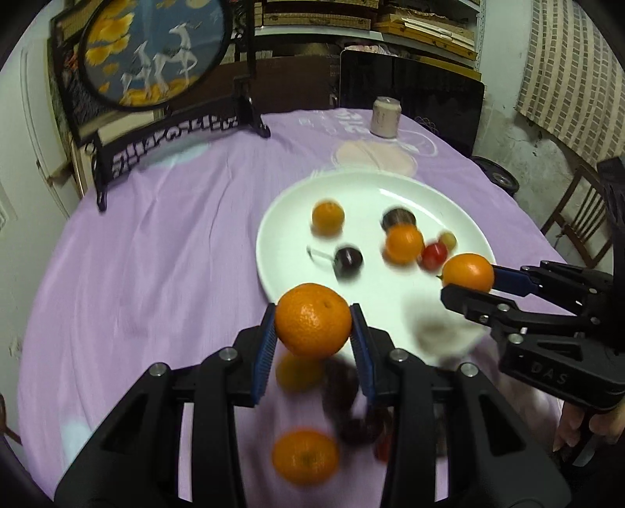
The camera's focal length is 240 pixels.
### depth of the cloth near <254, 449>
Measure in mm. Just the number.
126

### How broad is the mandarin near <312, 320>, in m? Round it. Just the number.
0.04

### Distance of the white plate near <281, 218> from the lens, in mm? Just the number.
256

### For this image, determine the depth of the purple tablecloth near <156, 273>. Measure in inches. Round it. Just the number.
9

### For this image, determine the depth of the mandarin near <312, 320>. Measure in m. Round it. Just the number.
0.10

